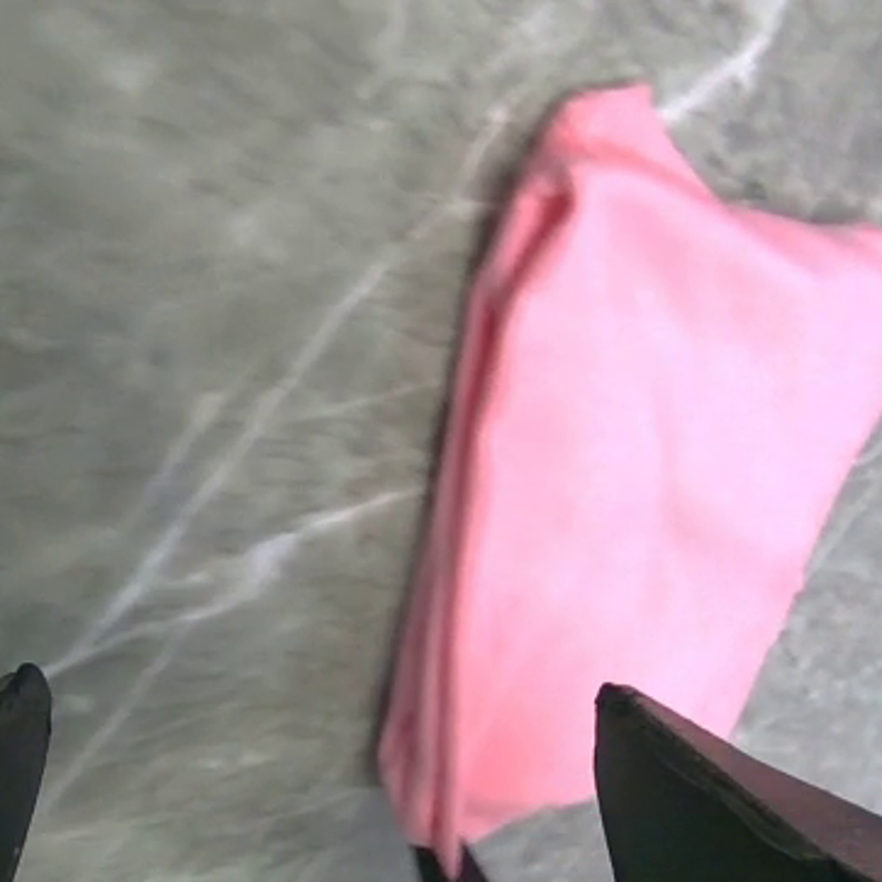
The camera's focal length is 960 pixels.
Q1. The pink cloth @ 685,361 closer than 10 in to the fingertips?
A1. Yes

